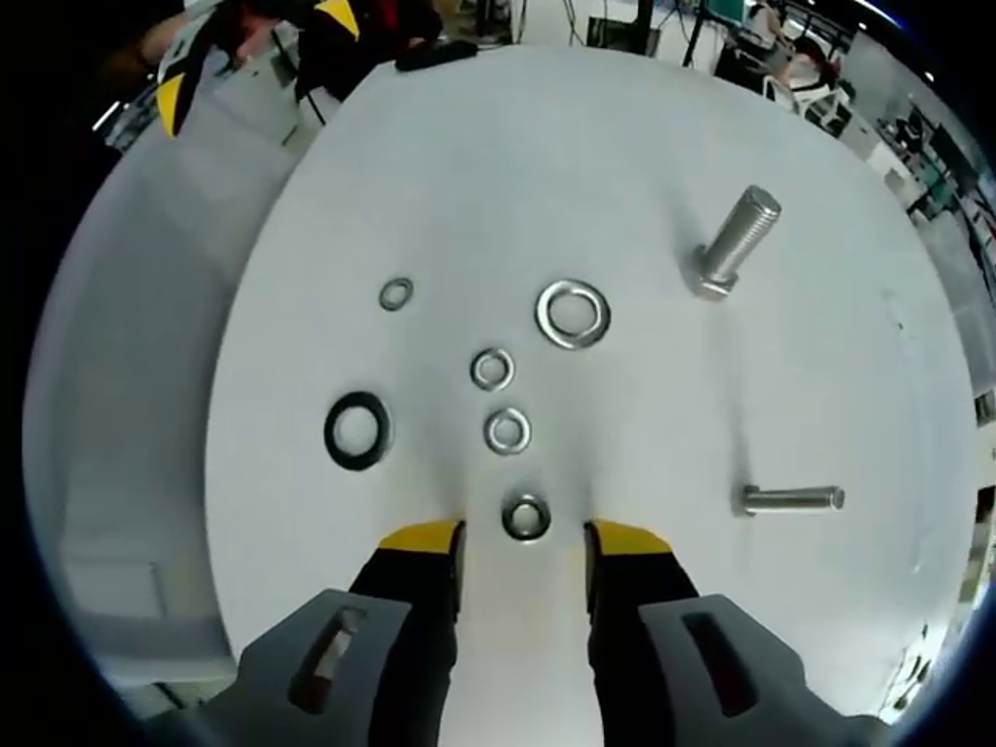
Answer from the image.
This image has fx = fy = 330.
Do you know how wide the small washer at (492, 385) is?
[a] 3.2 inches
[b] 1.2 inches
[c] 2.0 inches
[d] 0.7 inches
d
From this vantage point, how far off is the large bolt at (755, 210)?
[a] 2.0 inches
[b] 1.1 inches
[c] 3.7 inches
c
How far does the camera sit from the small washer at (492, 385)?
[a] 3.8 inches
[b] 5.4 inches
b
